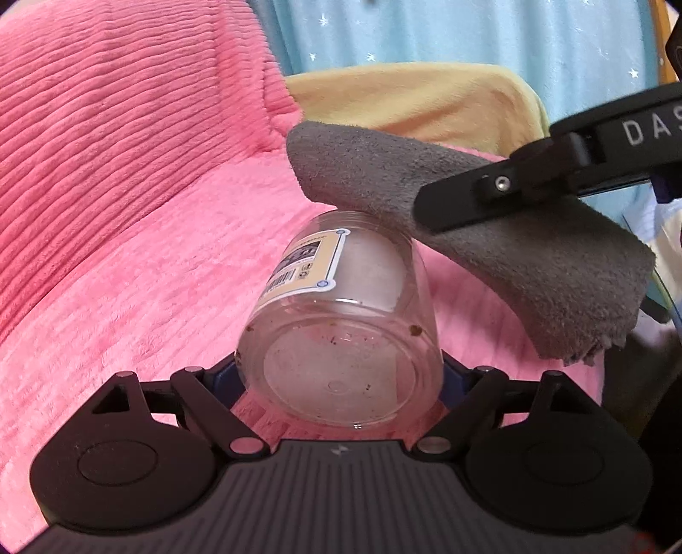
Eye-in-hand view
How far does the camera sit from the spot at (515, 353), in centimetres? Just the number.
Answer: 17.7
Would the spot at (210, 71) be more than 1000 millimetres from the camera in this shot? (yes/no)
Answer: no
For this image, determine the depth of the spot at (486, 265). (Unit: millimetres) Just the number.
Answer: 116
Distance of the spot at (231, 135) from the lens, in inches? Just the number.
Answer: 20.9
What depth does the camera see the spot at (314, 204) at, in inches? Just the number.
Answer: 14.3
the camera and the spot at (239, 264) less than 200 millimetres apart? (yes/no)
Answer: no
